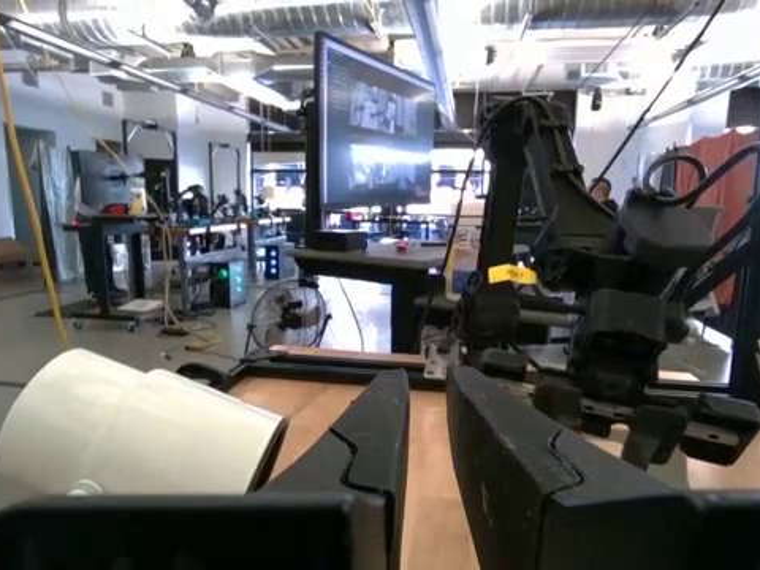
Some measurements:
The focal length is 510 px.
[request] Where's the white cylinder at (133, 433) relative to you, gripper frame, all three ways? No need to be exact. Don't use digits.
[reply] fifteen centimetres left, then thirteen centimetres down, then sixteen centimetres forward
